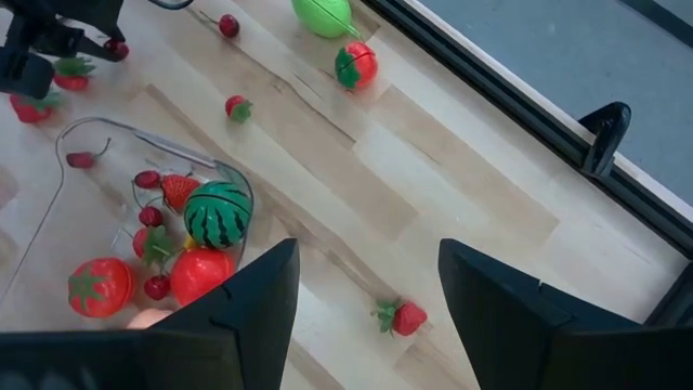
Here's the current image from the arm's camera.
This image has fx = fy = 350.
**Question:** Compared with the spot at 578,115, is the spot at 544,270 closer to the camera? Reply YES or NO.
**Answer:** YES

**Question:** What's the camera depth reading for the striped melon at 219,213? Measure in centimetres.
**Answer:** The camera is 30.4 centimeters from the striped melon at 219,213.

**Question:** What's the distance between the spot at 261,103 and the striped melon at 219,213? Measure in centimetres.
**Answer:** 14.2 centimeters

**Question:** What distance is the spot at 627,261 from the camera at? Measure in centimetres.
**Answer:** About 34.4 centimeters.

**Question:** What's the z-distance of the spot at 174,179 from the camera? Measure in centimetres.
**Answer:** 34.8 centimeters from the camera.

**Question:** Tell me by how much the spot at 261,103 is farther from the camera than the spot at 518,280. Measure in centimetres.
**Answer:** by 30.8 centimeters

